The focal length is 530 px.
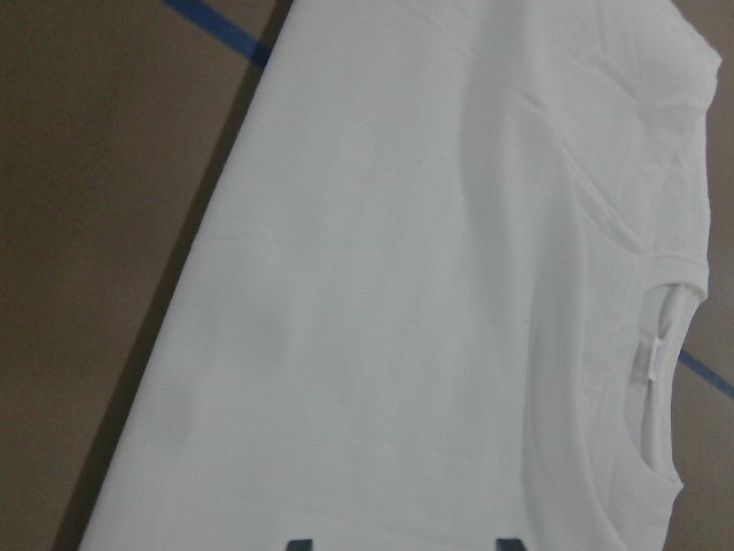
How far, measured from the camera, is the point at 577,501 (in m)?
0.322

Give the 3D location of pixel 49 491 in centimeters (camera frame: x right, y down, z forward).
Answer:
(-10.5, 7.1, 17.6)

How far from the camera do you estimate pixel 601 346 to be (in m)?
0.336

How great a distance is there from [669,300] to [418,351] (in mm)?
224

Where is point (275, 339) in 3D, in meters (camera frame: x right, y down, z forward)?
(-0.038, 0.025, 0.218)

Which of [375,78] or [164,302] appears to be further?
[375,78]

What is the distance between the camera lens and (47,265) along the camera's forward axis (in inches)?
6.94

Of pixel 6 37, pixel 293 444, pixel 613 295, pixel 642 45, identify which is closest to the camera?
pixel 6 37

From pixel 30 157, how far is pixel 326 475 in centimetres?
16.6

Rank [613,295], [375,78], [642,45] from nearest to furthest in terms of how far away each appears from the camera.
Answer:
[375,78] → [613,295] → [642,45]

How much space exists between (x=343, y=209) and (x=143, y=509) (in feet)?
0.462

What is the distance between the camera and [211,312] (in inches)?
8.05

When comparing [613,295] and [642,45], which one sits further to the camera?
[642,45]

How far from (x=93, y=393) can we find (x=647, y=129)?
0.378 metres

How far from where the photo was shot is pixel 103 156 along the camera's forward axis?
18.5cm

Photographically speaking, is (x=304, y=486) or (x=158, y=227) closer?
(x=158, y=227)

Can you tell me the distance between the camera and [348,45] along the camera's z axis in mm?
237

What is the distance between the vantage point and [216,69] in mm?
207

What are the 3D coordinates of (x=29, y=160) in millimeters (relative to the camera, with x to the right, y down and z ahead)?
(-110, -39, 173)

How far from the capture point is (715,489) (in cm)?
42.5

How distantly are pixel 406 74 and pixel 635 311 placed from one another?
224 mm

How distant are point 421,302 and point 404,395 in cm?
4.6

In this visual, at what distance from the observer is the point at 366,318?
0.803 feet
